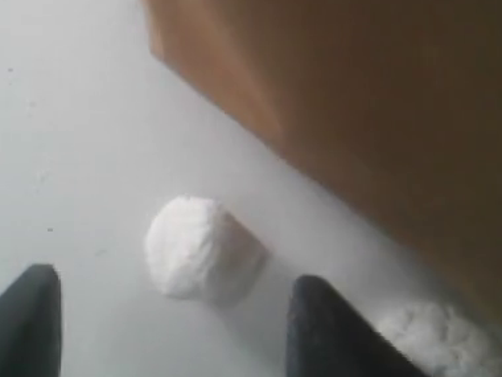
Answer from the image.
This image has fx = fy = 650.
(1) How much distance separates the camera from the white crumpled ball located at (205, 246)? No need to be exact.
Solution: 13 cm
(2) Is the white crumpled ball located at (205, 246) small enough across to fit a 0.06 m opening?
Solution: yes
